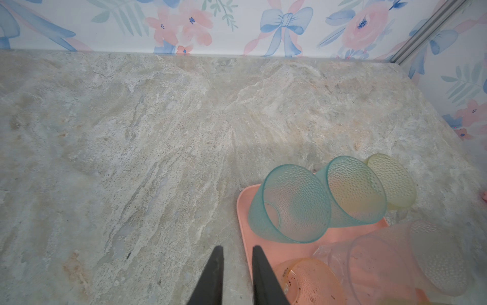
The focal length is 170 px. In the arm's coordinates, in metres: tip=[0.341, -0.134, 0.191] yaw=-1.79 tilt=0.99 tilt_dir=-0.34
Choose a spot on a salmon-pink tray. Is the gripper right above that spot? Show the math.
Salmon-pink tray: pixel (279, 252)
Spot straight below the gripper: (216, 258)
Offset right in the picture ≈ 0.098 m
Offset up in the picture ≈ 0.007 m
Picture right, in the arm's axes = (cos(yaw), sin(yaw)) = (cos(-1.79), sin(-1.79)) = (-0.217, -0.976)
Picture up, in the arm's axes = (-sin(yaw), cos(yaw)) = (0.976, -0.217)
Move = offset right × picture right + offset up × picture up = 0.098 × (-0.217, -0.976) + 0.007 × (0.976, -0.217) = (-0.014, -0.097) m
Target = tip + move = (0.341, -0.134) + (-0.014, -0.097) = (0.327, -0.231) m
Length of the move = √((-0.014)² + (-0.097)²) = 0.098 m
Lined up (within 0.02 m)? 0.098 ≥ 0.02, so no
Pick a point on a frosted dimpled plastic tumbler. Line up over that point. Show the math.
Frosted dimpled plastic tumbler: pixel (354, 176)
Spot straight below the gripper: (216, 258)
Offset right in the picture ≈ 0.162 m
Offset up in the picture ≈ 0.082 m
Picture right, in the arm's axes = (cos(yaw), sin(yaw)) = (cos(-1.79), sin(-1.79)) = (-0.217, -0.976)
Picture up, in the arm's axes = (-sin(yaw), cos(yaw)) = (0.976, -0.217)
Move = offset right × picture right + offset up × picture up = 0.162 × (-0.217, -0.976) + 0.082 × (0.976, -0.217) = (0.045, -0.176) m
Target = tip + move = (0.341, -0.134) + (0.045, -0.176) = (0.386, -0.310) m
Length of the move = √(0.045² + (-0.176)²) = 0.182 m
Lined up before the move (within 0.02 m)? 0.182 ≥ 0.02, so no
